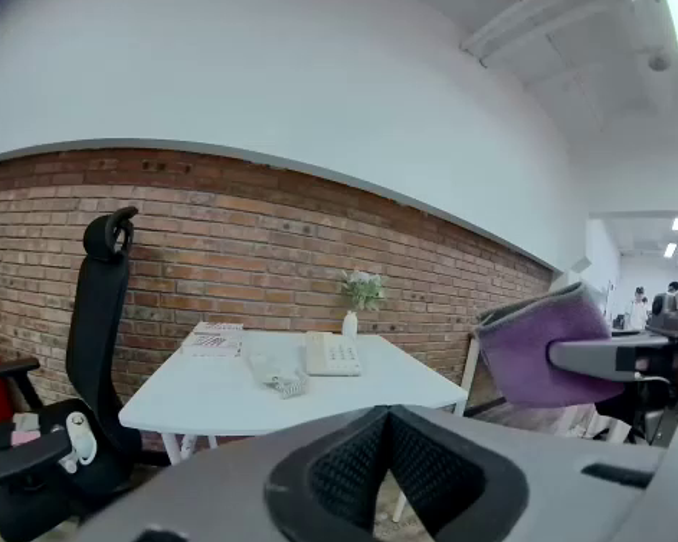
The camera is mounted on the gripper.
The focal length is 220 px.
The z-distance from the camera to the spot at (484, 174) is 108.8 centimetres.
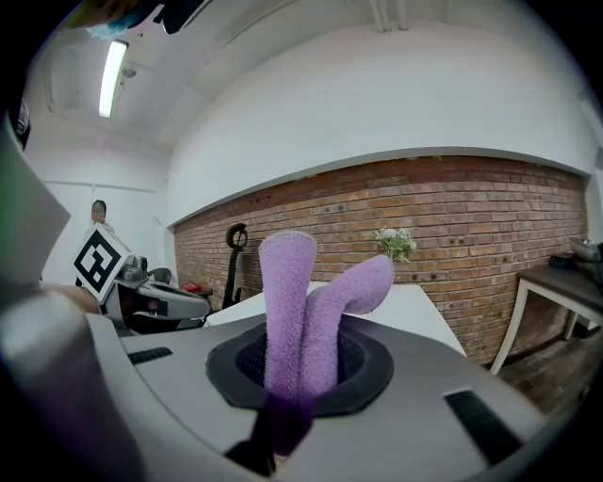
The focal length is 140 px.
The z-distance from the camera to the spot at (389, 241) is 60.4 centimetres.
